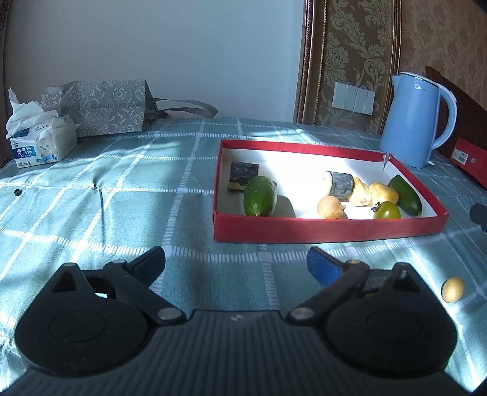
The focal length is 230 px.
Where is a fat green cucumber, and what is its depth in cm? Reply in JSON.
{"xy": [260, 200], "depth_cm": 19.4}
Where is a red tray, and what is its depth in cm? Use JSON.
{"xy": [329, 233], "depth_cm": 19.9}
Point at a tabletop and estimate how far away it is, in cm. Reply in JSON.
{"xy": [137, 195], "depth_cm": 25.6}
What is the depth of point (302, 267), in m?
0.185
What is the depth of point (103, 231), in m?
0.199
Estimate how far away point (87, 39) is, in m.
0.529
